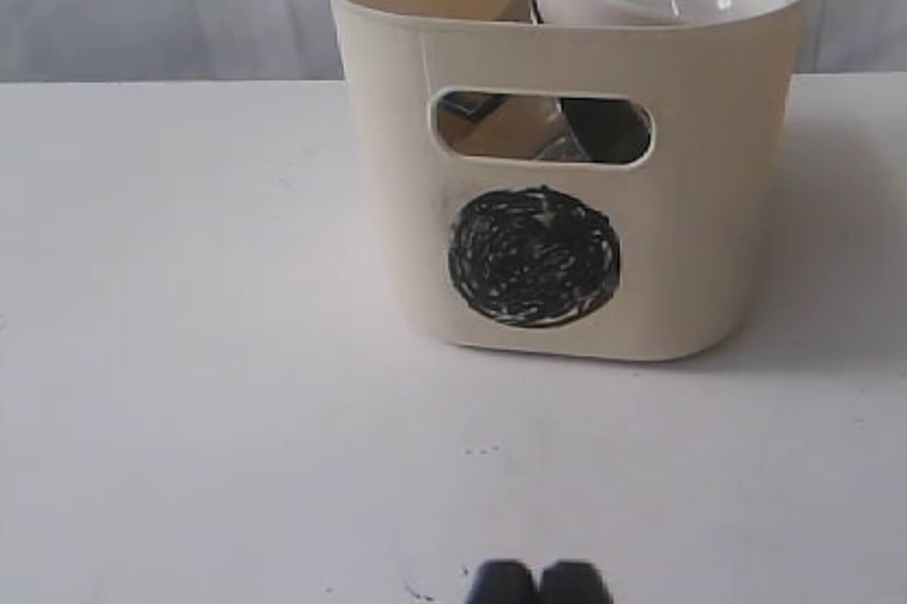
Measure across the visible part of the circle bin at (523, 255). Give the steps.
Actual size ≈ 15.5 cm
Edges: (355, 120), (781, 120)
Apparent size = 781 - 355 = 426 px
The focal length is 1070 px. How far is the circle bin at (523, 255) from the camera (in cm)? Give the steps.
Depth = focal length * actual size / apparent size = 1070 * 15.5 / 426 = 38.9 cm
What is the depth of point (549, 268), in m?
0.407
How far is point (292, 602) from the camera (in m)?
0.336
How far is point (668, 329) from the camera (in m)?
0.422
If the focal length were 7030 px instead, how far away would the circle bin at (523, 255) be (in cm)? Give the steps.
Depth = focal length * actual size / apparent size = 7030 * 15.5 / 426 = 255.8 cm
